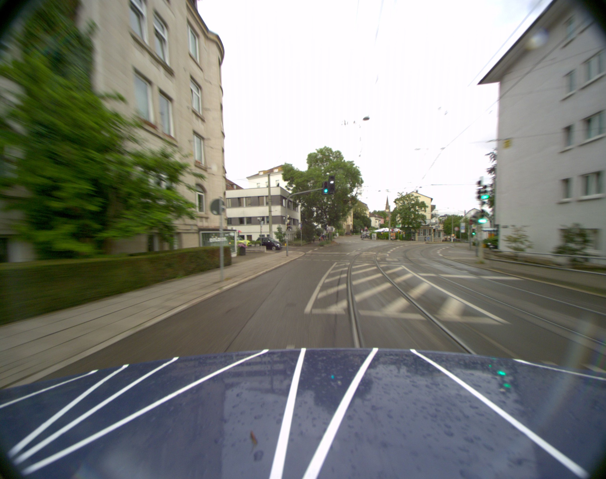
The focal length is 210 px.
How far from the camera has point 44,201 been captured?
701 centimetres

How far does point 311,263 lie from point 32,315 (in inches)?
426

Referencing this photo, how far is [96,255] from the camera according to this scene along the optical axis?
686 centimetres

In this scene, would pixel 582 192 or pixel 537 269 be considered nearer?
pixel 537 269

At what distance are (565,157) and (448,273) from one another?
10097 mm

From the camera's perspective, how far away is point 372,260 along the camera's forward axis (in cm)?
1416

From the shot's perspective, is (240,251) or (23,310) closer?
(23,310)

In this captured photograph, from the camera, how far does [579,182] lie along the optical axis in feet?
35.9

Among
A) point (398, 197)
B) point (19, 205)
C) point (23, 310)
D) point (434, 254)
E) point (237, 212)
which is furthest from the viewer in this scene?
point (398, 197)

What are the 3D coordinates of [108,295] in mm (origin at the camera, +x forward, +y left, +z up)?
(5522, 5073, -1375)

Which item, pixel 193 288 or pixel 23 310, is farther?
pixel 193 288

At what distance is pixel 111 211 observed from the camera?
8.15m

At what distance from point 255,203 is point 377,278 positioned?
31157 millimetres

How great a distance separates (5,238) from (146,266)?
3896 millimetres

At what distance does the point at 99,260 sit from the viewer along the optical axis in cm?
681

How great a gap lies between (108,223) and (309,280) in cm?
730

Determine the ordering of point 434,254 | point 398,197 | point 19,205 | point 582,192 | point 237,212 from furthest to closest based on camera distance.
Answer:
point 398,197
point 237,212
point 434,254
point 582,192
point 19,205

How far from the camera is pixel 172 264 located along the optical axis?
25.7ft

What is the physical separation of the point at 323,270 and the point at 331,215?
26.7 metres

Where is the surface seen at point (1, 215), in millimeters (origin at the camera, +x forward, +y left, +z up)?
(5369, 7643, 667)

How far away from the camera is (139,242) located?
9.21 metres

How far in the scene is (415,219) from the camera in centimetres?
6957

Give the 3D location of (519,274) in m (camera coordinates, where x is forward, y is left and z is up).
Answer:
(8.71, -8.82, -1.32)
